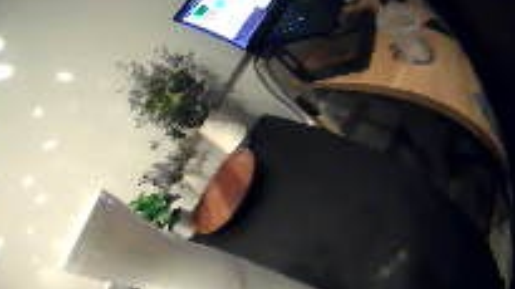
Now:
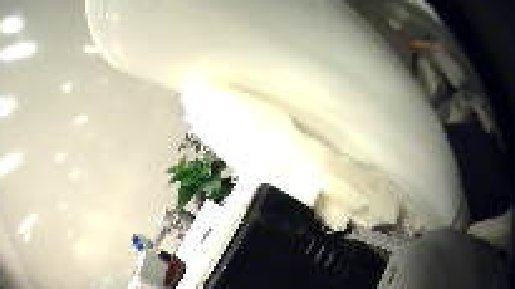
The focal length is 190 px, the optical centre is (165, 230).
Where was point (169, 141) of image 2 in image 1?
[129, 173]
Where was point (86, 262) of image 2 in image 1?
[54, 286]
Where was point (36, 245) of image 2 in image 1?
[3, 269]
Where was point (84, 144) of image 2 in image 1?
[53, 174]
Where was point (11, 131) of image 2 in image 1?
out of view
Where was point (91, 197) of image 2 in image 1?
[59, 222]
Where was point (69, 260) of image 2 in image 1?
[36, 284]
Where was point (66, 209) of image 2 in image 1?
[34, 234]
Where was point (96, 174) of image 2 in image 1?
[64, 201]
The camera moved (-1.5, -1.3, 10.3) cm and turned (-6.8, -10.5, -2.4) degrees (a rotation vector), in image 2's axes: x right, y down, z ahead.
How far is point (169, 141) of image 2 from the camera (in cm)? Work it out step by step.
Same point in image 1: (129, 173)
Lens distortion: small
Without the rotation = (129, 173) rotated by (6.8, 10.5, 2.4) degrees = (166, 148)
Parallax in y = 148 - 141 = 7 px, too small to triangulate
Depth ~ 63.5 cm
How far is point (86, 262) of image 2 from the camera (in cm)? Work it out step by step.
Same point in image 1: (54, 286)
Lens distortion: too large to triangulate
Depth ~ 138.8 cm
